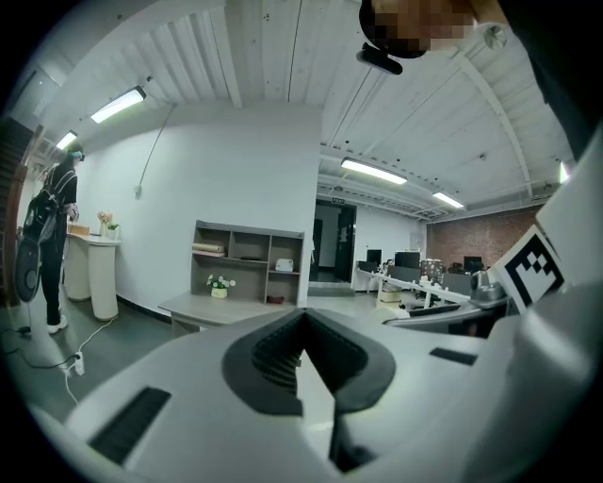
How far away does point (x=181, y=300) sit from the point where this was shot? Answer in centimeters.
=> about 77.2 cm
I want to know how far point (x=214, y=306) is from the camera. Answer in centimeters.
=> about 82.4 cm
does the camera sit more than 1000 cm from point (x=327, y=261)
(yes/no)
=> no
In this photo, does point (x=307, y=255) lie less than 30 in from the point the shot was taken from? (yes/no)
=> no
